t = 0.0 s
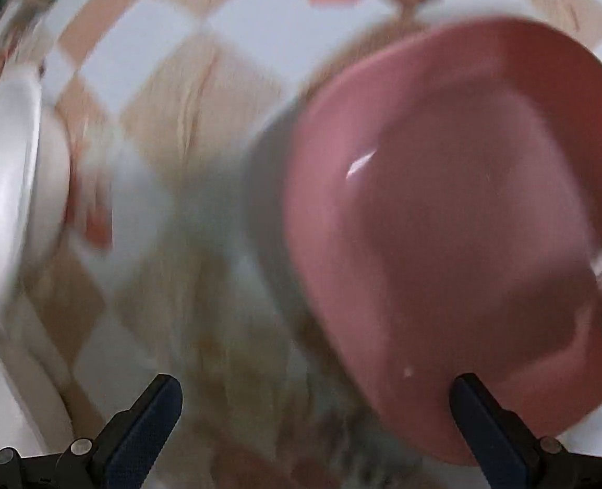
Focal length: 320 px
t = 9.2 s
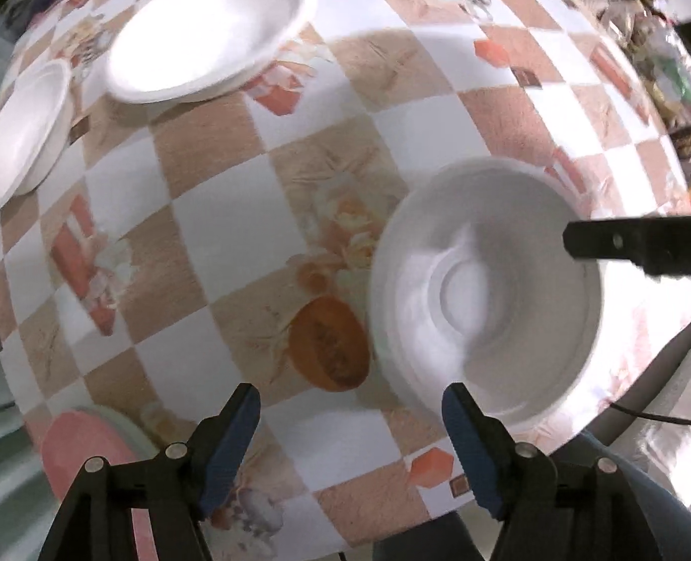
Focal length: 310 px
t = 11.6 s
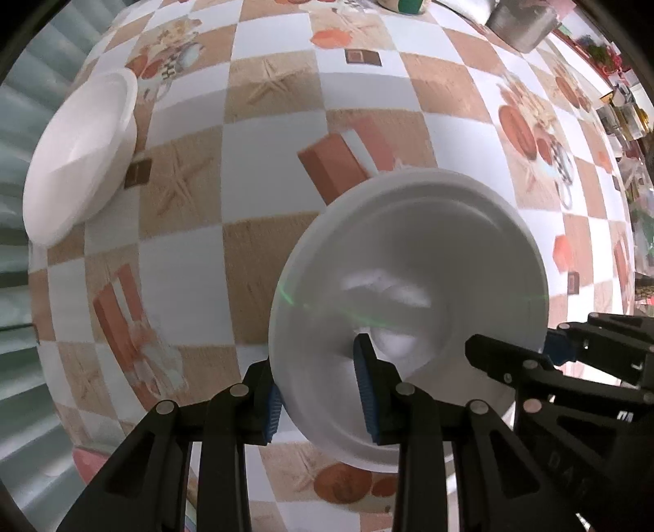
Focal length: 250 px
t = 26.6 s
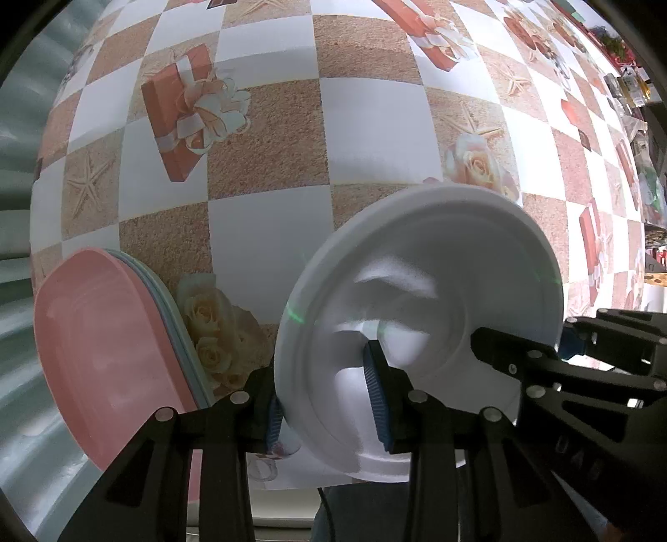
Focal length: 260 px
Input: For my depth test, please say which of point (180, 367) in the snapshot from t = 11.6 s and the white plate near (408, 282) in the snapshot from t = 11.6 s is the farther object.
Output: My answer is point (180, 367) in the snapshot from t = 11.6 s.
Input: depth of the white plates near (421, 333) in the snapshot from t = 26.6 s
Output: Roughly 128 millimeters from the viewpoint.
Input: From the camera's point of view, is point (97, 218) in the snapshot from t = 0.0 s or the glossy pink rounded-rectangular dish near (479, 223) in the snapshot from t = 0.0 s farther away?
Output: It would be point (97, 218) in the snapshot from t = 0.0 s.
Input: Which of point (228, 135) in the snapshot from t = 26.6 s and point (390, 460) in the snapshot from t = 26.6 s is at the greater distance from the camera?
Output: Point (228, 135) in the snapshot from t = 26.6 s.
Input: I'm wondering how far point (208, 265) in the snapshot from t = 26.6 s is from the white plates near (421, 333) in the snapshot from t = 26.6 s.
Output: About 122 millimeters, straight-line.
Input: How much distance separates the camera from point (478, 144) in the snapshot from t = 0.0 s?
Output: It's about 135 millimeters away.
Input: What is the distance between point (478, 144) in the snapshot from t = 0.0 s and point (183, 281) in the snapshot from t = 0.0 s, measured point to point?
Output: The distance is about 170 millimeters.
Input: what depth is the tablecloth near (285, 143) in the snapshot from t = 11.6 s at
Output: 161 millimeters from the camera.
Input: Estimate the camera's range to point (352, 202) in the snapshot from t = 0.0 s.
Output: Around 150 millimeters.
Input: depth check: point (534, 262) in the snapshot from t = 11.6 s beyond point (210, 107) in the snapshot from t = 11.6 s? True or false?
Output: false
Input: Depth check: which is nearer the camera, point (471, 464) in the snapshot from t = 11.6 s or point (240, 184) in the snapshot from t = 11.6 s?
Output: Should be point (471, 464) in the snapshot from t = 11.6 s.
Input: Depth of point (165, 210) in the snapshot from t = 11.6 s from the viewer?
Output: Point (165, 210) in the snapshot from t = 11.6 s sits about 162 millimeters away.
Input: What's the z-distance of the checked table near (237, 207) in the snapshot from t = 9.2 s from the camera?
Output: That's 165 millimeters.
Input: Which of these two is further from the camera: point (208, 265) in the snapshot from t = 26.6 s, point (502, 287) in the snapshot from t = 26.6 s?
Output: I think point (208, 265) in the snapshot from t = 26.6 s.
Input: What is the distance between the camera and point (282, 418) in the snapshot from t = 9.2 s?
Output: The camera is 166 millimeters from point (282, 418) in the snapshot from t = 9.2 s.
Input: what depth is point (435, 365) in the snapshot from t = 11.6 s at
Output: 135 millimeters.
